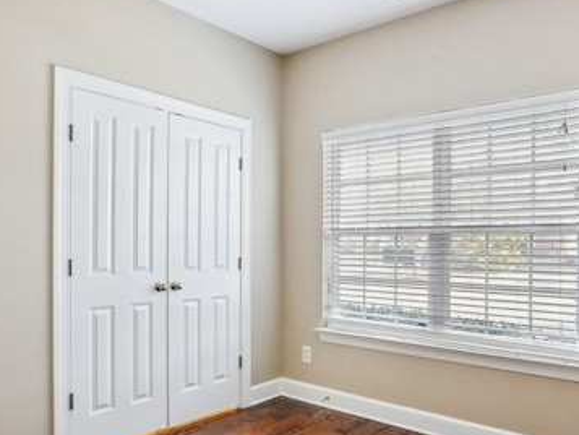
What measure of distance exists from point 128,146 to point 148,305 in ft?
3.20

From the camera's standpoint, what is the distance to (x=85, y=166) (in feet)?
9.53

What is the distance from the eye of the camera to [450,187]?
3.09m

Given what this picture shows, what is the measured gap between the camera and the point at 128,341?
9.95ft

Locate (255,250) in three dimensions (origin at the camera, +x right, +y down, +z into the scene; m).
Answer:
(-0.25, 0.27, 3.85)

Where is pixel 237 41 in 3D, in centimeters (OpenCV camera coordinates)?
(-37, -128, 379)

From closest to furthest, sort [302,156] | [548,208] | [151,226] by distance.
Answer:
[548,208] < [151,226] < [302,156]

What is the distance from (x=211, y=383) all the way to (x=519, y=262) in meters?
2.20

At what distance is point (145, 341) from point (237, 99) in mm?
1834

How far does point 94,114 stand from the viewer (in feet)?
9.72

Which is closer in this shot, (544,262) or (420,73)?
(544,262)

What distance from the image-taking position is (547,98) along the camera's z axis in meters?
2.68

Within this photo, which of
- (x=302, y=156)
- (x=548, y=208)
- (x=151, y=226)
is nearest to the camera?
(x=548, y=208)

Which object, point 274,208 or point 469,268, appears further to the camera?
point 274,208

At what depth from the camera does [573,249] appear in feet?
8.40

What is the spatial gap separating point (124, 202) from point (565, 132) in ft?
8.32

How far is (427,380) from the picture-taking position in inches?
122

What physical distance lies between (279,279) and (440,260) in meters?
1.41

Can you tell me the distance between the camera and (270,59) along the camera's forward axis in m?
4.04

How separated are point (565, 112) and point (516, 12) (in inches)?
26.3

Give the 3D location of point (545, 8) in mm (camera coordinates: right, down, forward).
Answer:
(1428, -1152, 2733)

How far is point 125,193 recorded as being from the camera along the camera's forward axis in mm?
3060
